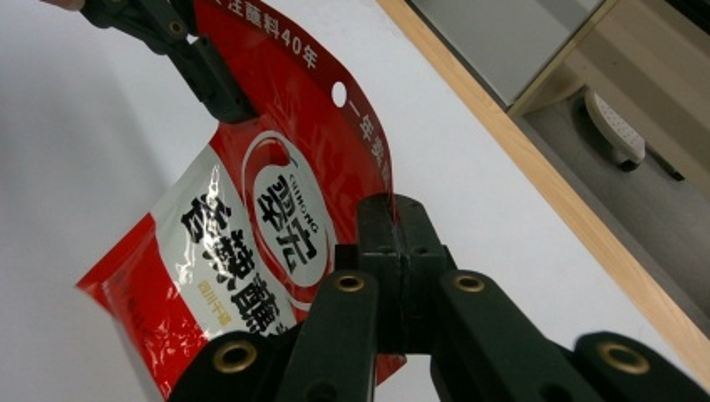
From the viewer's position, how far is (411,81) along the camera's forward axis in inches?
17.69

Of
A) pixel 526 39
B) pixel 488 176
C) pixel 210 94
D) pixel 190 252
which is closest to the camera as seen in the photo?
pixel 210 94

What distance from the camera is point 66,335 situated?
0.211 metres

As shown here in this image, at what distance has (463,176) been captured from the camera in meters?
0.388

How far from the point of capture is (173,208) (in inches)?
8.30

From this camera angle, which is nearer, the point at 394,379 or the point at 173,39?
the point at 173,39

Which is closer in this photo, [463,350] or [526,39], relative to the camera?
[463,350]

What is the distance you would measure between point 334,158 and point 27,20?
367mm

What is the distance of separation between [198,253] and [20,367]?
11.3 cm

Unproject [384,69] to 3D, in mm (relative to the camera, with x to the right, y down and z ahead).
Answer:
(37, -161, 446)

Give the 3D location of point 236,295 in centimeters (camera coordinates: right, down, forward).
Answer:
(-6.3, 5.1, 19.4)

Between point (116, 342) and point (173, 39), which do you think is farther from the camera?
point (116, 342)

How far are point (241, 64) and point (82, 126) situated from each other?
208mm

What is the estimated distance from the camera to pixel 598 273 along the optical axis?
374 mm

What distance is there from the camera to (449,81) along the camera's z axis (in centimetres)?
51.0

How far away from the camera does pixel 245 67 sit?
0.156 metres

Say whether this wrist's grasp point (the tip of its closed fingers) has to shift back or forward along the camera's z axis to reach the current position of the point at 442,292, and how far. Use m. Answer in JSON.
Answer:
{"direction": "back", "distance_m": 0.043}

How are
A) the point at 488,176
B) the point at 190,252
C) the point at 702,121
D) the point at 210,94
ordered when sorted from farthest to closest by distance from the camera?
the point at 702,121, the point at 488,176, the point at 190,252, the point at 210,94

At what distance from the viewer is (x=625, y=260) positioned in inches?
16.85

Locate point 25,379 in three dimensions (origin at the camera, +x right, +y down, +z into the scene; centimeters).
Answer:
(-17.8, 9.7, 19.6)

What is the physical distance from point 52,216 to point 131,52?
0.177 m

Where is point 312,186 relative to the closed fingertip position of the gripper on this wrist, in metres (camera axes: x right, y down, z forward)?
(-0.026, -0.012, 0.039)

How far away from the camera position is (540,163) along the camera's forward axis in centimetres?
47.6

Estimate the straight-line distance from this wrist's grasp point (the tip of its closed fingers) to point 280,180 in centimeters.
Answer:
7.1

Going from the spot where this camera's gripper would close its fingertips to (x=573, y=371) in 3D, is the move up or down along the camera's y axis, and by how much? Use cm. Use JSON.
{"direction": "down", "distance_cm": 1.7}

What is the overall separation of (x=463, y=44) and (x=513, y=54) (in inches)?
9.23

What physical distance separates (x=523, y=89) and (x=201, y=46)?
152.4 centimetres
